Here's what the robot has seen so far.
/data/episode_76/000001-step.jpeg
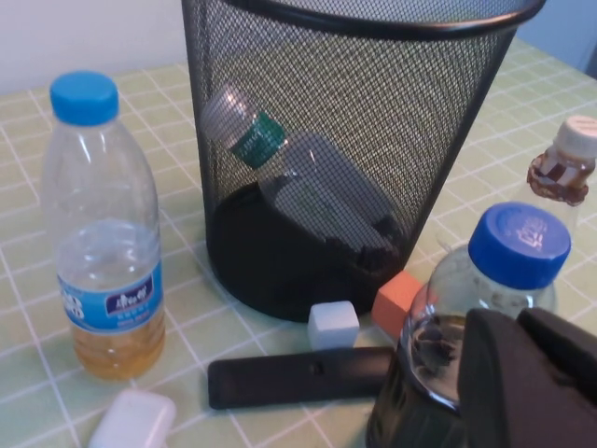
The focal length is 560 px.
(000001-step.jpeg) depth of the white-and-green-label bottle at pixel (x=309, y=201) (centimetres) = 37.7
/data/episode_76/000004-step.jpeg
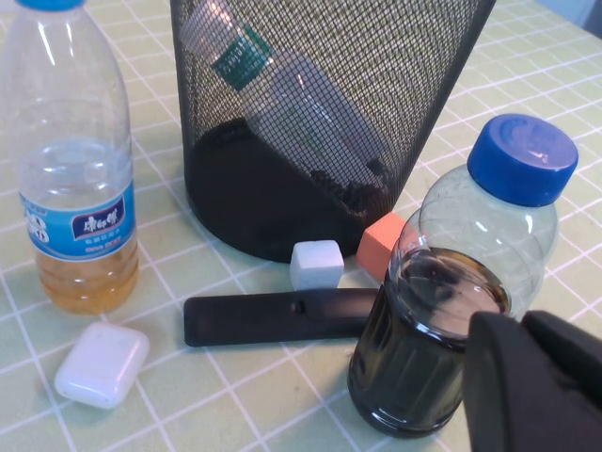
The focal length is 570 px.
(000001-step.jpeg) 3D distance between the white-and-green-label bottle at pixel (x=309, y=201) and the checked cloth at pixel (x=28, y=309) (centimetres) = 24.0
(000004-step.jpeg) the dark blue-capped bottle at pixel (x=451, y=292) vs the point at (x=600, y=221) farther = point at (x=600, y=221)
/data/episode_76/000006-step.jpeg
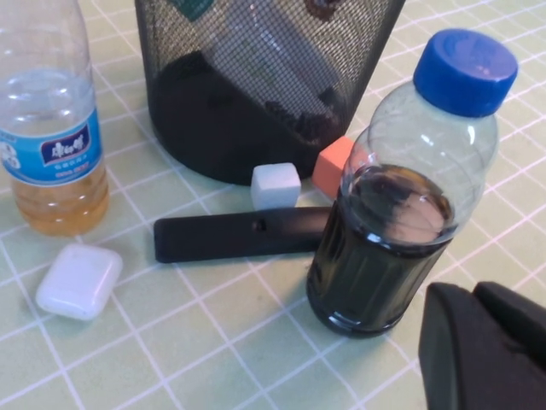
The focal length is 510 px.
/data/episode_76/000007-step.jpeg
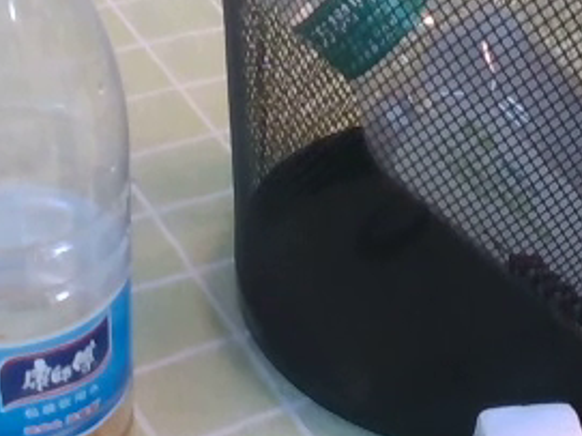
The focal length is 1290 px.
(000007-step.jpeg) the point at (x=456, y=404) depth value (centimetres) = 42.8
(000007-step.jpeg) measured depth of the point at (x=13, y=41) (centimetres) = 28.9
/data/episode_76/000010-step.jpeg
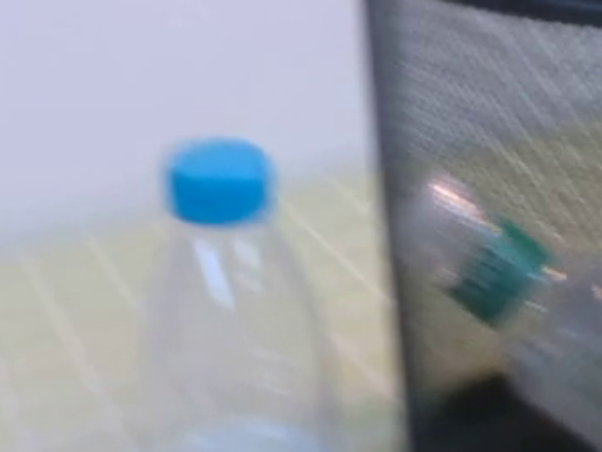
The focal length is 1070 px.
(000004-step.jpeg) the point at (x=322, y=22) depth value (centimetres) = 30.1
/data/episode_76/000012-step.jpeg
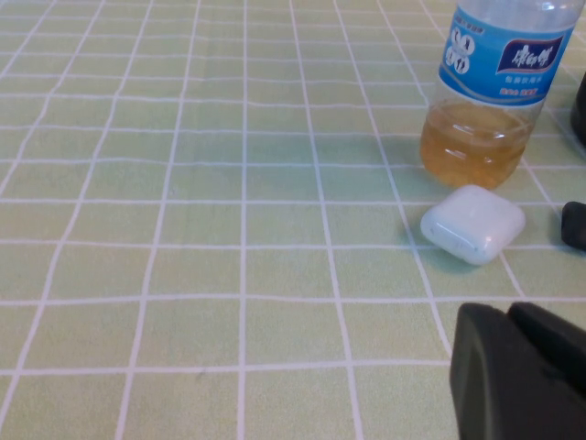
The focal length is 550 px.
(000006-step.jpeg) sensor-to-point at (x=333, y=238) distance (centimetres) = 30.6
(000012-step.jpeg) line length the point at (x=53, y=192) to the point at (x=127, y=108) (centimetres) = 10.0
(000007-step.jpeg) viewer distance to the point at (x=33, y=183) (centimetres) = 30.8
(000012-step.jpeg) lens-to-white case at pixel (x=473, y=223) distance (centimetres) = 29.3
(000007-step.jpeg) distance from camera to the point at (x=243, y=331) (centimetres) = 48.3
